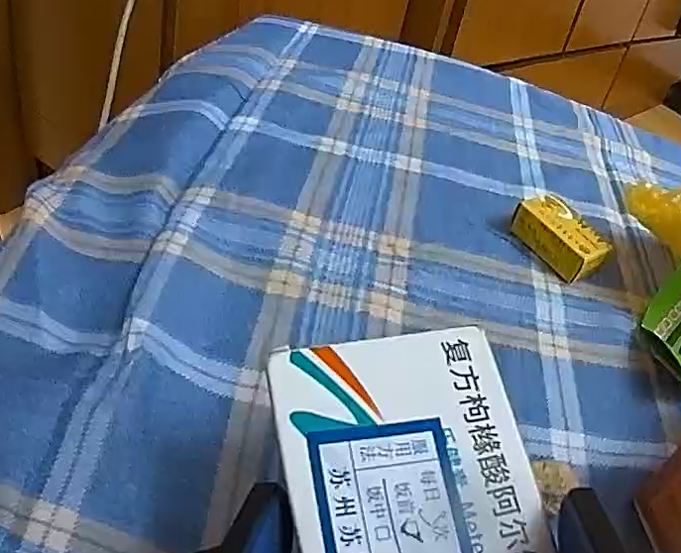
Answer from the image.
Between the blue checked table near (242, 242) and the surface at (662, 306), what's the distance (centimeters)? 17.8 centimeters.
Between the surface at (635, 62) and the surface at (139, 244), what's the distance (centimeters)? 164.6 centimeters.
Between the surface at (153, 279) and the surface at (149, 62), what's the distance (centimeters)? 66.4 centimeters.
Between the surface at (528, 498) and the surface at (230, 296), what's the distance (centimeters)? 13.5 centimeters.
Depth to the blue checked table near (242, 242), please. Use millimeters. 237 millimeters.
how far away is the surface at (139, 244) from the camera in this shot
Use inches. 8.8 inches.
